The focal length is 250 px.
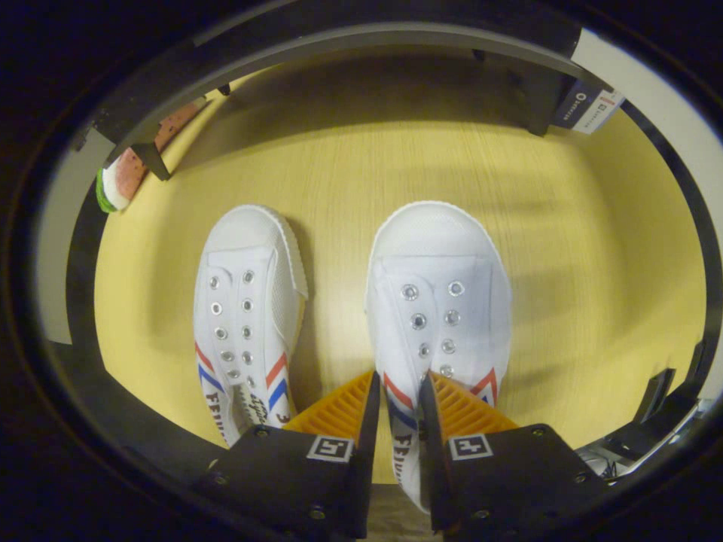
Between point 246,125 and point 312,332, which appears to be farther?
point 246,125

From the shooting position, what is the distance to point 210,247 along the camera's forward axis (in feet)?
0.496

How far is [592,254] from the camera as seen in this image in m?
0.139

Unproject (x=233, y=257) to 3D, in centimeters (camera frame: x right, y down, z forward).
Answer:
(-8.5, -1.0, 14.5)

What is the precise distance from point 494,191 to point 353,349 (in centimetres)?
17.8

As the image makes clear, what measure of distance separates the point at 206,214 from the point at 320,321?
0.182 metres

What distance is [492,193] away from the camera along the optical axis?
166mm

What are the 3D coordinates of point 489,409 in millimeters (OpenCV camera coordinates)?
(55, 71, 80)

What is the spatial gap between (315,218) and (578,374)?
0.877 ft

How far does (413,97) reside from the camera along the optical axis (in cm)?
20.2

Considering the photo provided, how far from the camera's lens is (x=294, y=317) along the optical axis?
14.9cm

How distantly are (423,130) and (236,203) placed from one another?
196mm

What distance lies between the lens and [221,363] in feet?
0.444

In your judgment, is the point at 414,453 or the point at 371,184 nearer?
the point at 414,453

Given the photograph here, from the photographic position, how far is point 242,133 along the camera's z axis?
9.26 inches

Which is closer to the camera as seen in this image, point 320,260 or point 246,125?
point 320,260

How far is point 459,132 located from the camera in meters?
0.183
